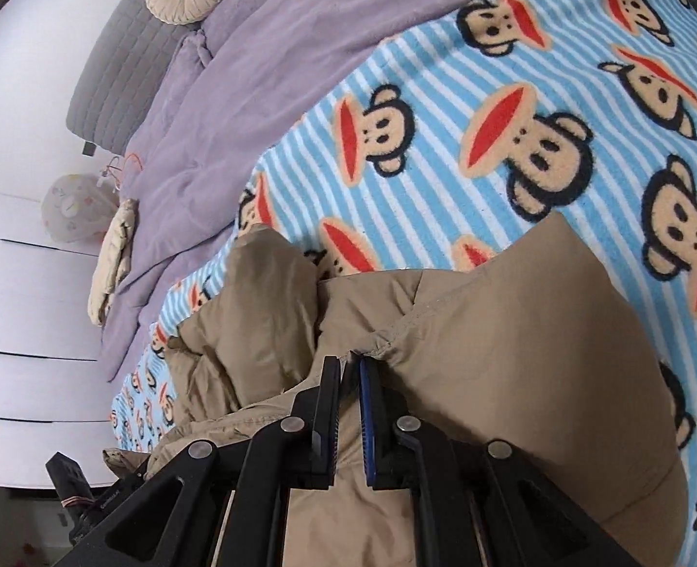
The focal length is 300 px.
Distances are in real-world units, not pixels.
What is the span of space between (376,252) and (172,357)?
249 mm

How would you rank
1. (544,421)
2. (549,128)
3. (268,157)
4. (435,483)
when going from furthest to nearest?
(268,157)
(549,128)
(544,421)
(435,483)

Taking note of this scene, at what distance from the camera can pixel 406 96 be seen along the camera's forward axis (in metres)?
0.187

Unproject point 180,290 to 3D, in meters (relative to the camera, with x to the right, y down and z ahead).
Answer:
(-0.240, 0.009, 0.381)

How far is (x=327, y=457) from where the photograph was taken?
6.6 cm

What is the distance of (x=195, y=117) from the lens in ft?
1.553

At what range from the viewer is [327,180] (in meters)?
0.233

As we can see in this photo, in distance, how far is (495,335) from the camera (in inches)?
3.85

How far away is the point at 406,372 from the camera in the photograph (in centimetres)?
13.1

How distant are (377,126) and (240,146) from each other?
0.206m

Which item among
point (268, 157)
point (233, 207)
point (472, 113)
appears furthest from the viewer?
point (233, 207)

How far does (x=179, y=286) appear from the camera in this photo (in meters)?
0.386

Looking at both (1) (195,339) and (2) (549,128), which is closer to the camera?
(2) (549,128)

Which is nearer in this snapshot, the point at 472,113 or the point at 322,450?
the point at 322,450

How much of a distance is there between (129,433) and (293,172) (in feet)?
2.849

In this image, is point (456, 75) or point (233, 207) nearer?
point (456, 75)

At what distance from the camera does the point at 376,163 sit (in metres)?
0.200

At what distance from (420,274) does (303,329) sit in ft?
0.249

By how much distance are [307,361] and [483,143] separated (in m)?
0.167

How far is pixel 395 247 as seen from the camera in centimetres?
18.4

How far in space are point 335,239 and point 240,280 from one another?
0.080 m

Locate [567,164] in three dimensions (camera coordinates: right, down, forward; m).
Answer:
(0.117, -0.064, 0.119)

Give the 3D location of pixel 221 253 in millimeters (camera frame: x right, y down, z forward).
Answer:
(-151, -37, 334)
